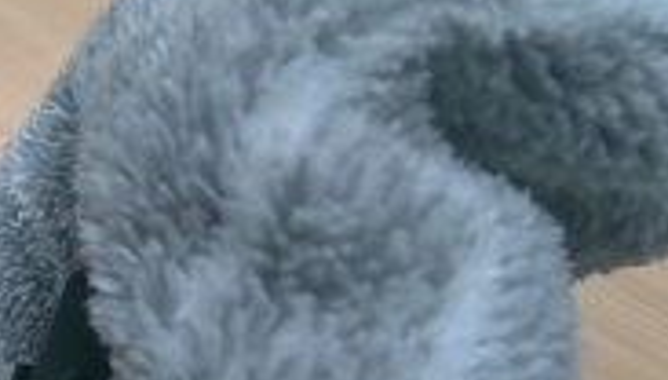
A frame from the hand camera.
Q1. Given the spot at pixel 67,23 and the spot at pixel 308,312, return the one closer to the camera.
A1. spot at pixel 308,312

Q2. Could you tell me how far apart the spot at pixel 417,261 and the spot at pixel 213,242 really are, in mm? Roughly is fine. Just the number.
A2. 18

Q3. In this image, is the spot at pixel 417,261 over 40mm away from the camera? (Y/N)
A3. Y

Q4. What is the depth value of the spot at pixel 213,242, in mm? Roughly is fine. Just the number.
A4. 71

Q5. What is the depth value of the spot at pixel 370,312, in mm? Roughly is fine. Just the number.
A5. 69

